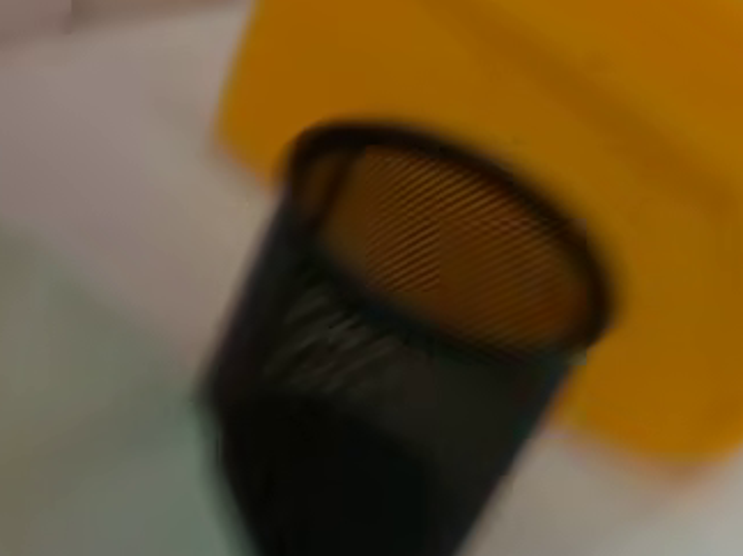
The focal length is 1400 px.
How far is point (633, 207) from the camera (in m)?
0.404
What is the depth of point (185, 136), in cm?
49.6
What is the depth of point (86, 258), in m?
0.422
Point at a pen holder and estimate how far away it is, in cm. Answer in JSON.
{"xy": [401, 375], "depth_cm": 30.5}
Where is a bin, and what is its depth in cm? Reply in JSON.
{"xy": [608, 168], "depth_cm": 40.4}
